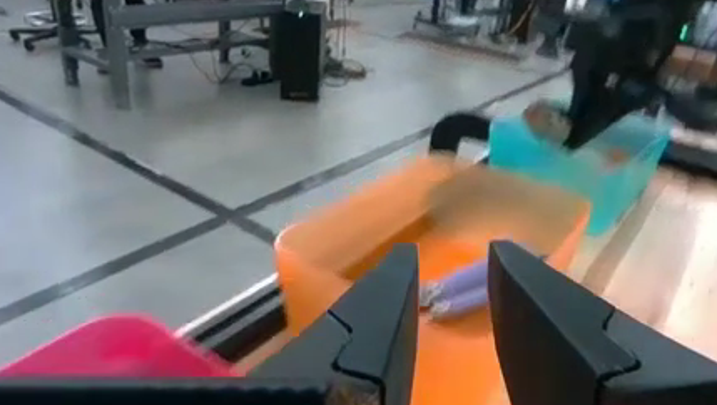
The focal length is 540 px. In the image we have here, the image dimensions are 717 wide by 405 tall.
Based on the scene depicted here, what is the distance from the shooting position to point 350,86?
12.985 feet

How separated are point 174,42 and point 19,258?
2376mm

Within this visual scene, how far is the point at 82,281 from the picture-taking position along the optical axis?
1794 mm

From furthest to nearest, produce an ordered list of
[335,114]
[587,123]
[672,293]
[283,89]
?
[283,89] > [335,114] > [587,123] > [672,293]

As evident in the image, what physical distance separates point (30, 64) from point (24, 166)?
1.768 meters

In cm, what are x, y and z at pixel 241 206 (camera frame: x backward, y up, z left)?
(-228.4, -1.4, 47.3)

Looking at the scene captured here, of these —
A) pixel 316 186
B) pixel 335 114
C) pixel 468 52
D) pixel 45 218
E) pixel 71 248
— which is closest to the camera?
pixel 71 248

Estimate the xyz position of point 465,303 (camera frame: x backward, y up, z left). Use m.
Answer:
(-0.334, -0.062, -0.067)

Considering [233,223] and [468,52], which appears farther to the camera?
[468,52]

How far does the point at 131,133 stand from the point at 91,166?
1.404 feet

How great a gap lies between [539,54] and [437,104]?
2.007m

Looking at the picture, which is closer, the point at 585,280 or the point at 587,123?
the point at 585,280

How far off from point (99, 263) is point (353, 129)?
5.422 feet

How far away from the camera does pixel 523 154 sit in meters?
0.457

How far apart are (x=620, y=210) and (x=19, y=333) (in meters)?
1.637

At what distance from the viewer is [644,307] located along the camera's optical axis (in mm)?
360

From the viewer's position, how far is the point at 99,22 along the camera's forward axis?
3.397m

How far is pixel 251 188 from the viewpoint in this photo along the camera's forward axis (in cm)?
242.9

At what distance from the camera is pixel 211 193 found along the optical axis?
7.786 ft

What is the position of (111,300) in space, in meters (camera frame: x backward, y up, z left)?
(-1.713, -0.291, 0.736)

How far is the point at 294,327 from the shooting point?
0.943ft

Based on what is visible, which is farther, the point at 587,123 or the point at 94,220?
the point at 94,220

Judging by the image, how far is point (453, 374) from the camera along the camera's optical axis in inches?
9.19
